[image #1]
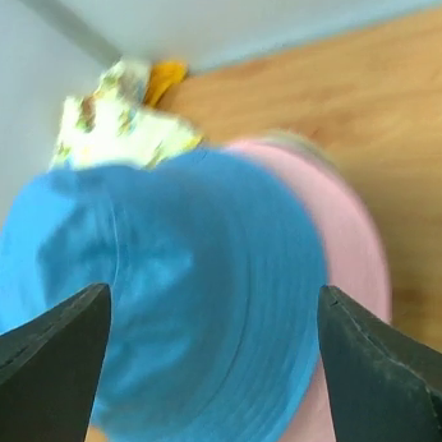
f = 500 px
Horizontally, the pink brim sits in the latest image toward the right.
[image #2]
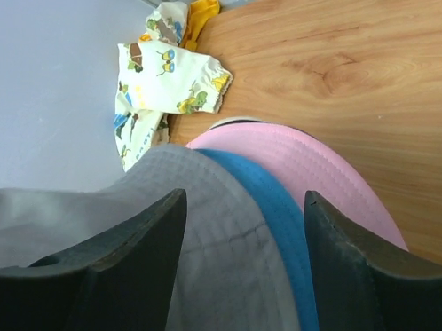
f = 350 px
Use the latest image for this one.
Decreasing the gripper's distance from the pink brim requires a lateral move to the right.
